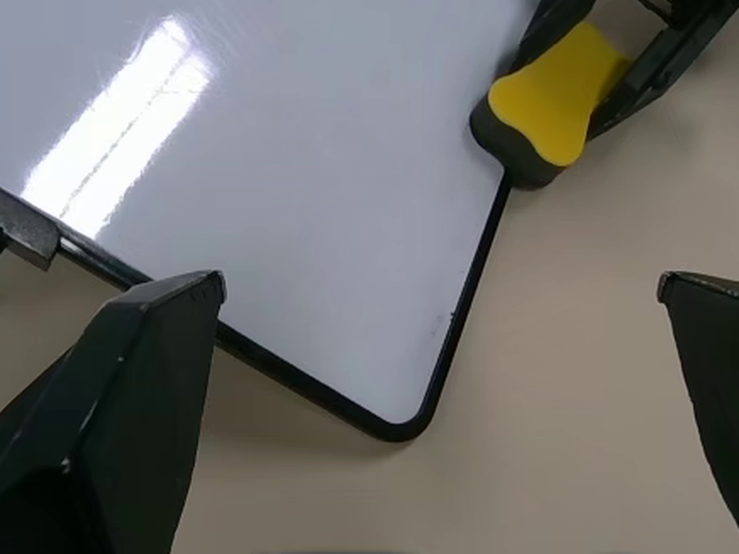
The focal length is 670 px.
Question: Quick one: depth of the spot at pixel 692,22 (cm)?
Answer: 21.7 centimetres

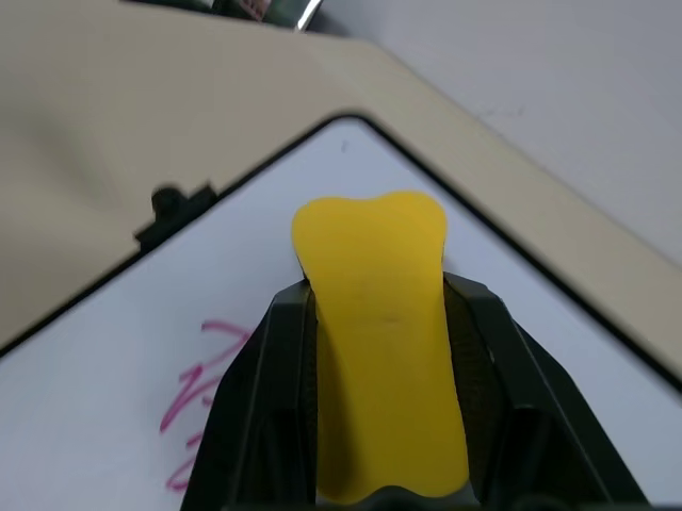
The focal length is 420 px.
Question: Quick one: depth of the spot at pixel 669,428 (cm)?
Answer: 8.7 centimetres

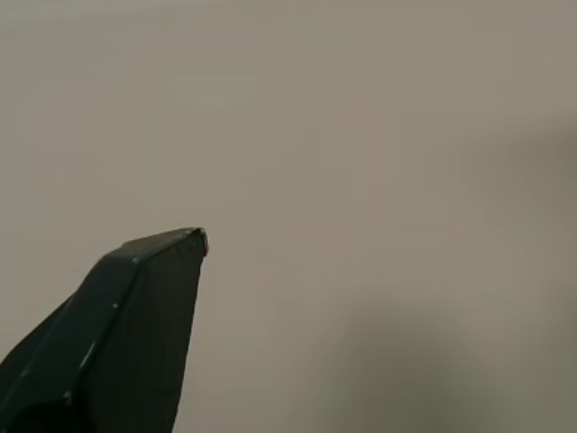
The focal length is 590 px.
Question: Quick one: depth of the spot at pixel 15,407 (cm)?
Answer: 6.2 centimetres

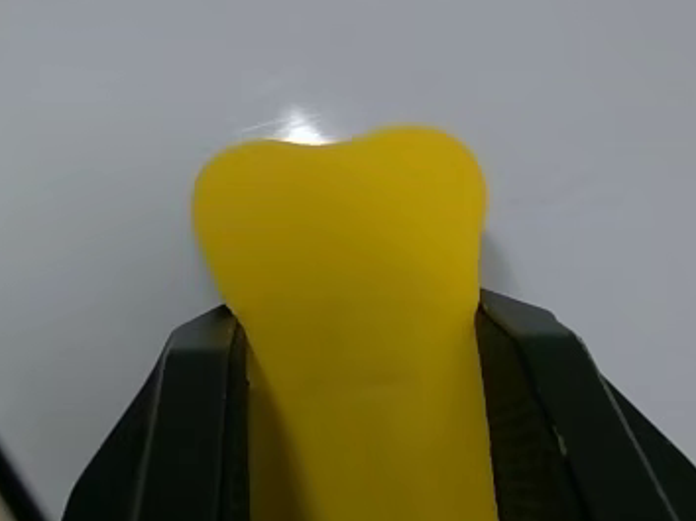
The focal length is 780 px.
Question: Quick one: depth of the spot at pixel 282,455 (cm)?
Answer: 9.1 centimetres

